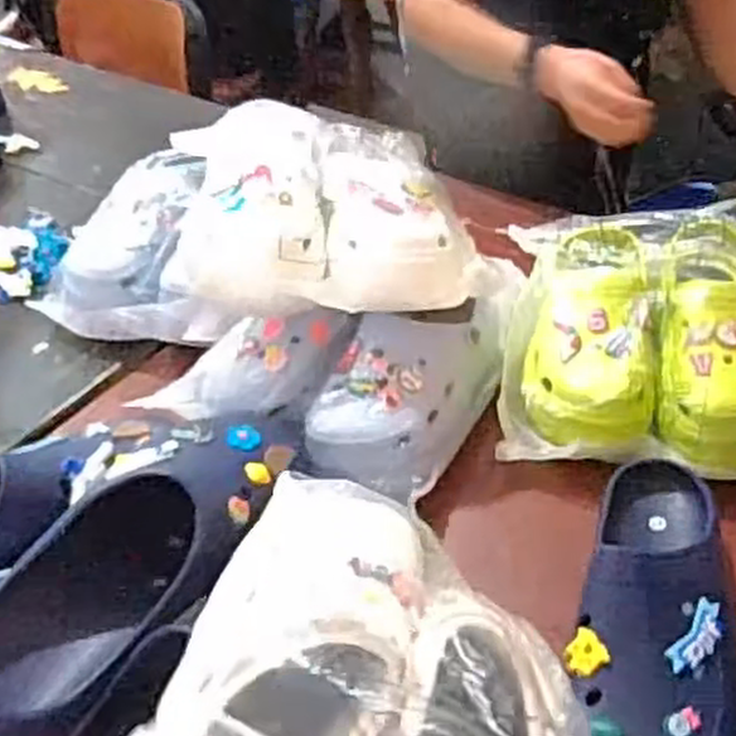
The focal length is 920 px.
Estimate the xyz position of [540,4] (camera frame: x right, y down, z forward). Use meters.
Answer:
(0.209, -0.441, 1.104)

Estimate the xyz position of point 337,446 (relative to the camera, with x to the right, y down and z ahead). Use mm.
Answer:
(-24, 63, 742)

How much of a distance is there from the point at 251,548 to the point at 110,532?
0.352 ft

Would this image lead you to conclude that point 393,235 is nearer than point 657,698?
No

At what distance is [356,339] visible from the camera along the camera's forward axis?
0.791 m

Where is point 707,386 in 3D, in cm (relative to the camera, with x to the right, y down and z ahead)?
(27.7, 1.5, 73.4)

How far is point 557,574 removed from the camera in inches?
29.14

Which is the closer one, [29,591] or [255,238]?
[29,591]

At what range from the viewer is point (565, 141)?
1067 mm

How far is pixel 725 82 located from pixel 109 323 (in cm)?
86.4

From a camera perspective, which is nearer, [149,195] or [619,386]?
[619,386]

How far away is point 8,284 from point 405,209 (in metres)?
0.489

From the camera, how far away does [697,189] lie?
127.0cm

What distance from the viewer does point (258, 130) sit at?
0.854 metres

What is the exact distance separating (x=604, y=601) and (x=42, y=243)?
0.780m

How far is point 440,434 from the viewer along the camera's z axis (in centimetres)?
77.6

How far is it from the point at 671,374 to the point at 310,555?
397mm

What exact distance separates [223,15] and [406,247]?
2.131 meters

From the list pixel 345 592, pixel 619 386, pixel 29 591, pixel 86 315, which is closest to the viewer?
pixel 345 592

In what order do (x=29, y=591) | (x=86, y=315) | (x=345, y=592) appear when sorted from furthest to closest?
1. (x=86, y=315)
2. (x=29, y=591)
3. (x=345, y=592)

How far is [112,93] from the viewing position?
1452mm

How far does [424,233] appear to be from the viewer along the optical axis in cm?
78.3

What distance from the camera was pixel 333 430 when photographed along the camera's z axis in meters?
0.747
